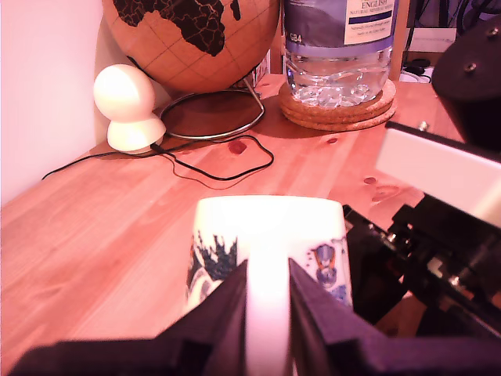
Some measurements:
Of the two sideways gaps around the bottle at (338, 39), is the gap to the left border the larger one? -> yes
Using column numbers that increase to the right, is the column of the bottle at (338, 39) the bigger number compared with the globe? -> yes
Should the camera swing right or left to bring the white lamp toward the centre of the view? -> left
